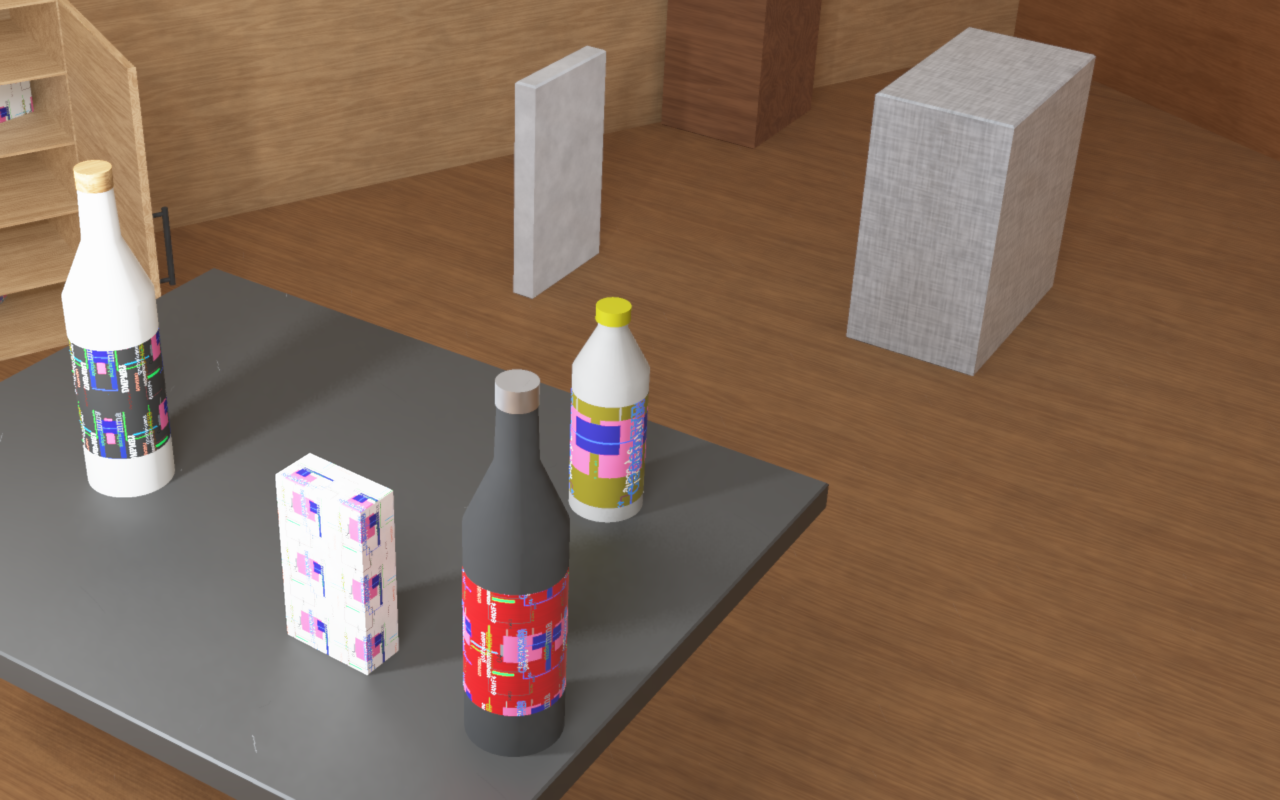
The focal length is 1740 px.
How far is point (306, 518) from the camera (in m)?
1.320
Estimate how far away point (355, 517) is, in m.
1.286
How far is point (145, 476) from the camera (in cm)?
154.9
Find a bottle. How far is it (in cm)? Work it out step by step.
Location: (609, 419)
Opposite edges: (571, 408), (647, 410)
Size in the image = √((647 - 571)² + (410 - 408)²) = 76 px
Actual size ≈ 6.6 cm
Distance = focal length × actual size / size in the image = 1740 × 6.6 / 76 = 151.1 cm
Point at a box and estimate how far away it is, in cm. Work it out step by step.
Location: (338, 562)
Opposite edges: (332, 464), (347, 664)
Size in the image = √((347 - 332)² + (664 - 464)²) = 201 px
Actual size ≈ 16.3 cm
Distance = focal length × actual size / size in the image = 1740 × 16.3 / 201 = 141.1 cm
